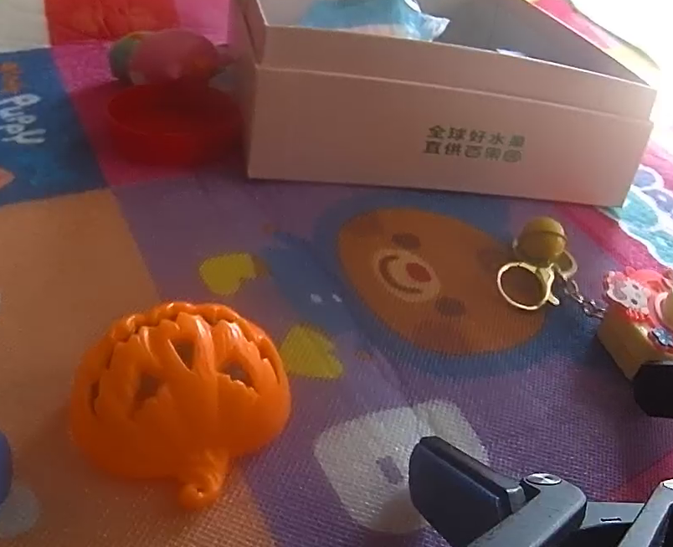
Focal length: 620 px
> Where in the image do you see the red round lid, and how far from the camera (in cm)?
column 164, row 125, 28.7cm
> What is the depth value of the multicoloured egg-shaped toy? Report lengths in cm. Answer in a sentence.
From the lens, the multicoloured egg-shaped toy is about 30.7cm away.
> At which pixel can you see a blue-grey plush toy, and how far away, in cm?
I don't see a blue-grey plush toy.
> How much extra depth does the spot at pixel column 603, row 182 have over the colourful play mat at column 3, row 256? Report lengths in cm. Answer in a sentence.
Relative to the colourful play mat at column 3, row 256, the spot at pixel column 603, row 182 is further back by 9.8cm.
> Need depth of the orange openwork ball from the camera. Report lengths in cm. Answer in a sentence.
The distance between the lens and the orange openwork ball is 14.0cm.
